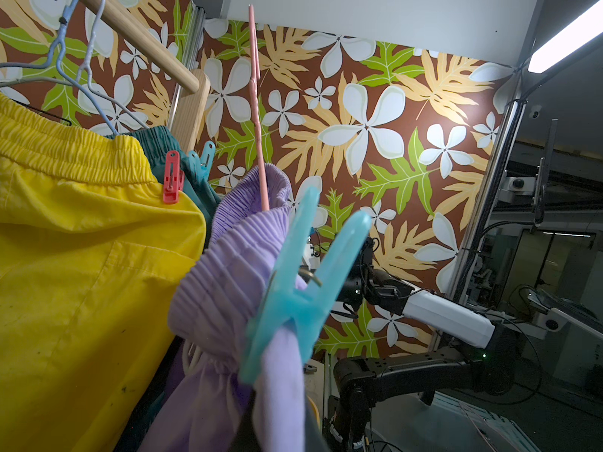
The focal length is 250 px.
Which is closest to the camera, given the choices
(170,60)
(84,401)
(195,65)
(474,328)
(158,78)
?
(84,401)

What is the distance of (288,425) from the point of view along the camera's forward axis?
0.061 m

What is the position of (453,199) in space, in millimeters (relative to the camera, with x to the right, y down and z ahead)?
(441, -73, 792)

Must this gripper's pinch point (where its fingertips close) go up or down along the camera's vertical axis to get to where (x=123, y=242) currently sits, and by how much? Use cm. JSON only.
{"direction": "up", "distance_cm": 3.6}

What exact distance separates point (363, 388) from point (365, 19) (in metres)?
0.951

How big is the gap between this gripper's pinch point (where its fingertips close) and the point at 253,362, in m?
0.026

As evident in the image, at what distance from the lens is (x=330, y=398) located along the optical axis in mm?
637

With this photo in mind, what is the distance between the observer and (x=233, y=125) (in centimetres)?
86.1

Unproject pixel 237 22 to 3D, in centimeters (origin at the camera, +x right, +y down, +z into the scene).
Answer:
(-22.5, -65.9, 85.0)

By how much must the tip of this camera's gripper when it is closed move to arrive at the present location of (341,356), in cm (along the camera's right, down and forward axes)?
(13.4, 34.7, 74.9)

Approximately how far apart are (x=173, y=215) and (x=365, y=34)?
866 mm

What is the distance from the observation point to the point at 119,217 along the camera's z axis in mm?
205

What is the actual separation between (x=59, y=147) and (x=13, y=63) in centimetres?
41.8

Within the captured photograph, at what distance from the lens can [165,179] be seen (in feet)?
0.738

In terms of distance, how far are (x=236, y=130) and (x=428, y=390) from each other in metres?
0.844

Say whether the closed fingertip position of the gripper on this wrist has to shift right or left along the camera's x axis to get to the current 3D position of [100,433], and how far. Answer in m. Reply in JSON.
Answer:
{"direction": "left", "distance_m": 0.136}

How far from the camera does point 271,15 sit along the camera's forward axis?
838mm

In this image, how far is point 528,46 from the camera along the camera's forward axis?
0.774 metres

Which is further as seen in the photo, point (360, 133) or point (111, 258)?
point (360, 133)

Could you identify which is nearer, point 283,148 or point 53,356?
point 53,356

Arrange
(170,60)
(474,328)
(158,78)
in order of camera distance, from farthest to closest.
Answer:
(158,78) > (474,328) > (170,60)

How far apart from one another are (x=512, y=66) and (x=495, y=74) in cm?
5.6

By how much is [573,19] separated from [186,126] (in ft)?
2.715

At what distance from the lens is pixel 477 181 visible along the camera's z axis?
784 mm

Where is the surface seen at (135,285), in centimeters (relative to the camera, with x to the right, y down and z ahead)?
(-13.6, 4.5, 19.5)

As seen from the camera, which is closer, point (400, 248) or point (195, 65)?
point (400, 248)

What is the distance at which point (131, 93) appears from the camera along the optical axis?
2.243 feet
